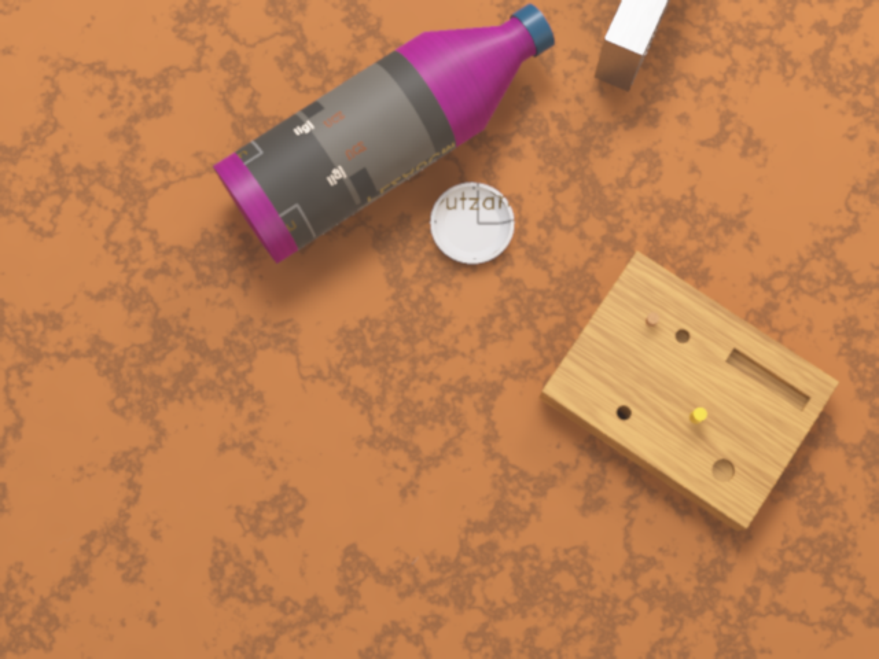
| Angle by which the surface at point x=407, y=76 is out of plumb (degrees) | 79° |
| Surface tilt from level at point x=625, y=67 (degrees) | 90° |
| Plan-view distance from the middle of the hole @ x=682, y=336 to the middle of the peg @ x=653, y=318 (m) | 0.020 m |
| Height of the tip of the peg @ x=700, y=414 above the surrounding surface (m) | 0.015 m |
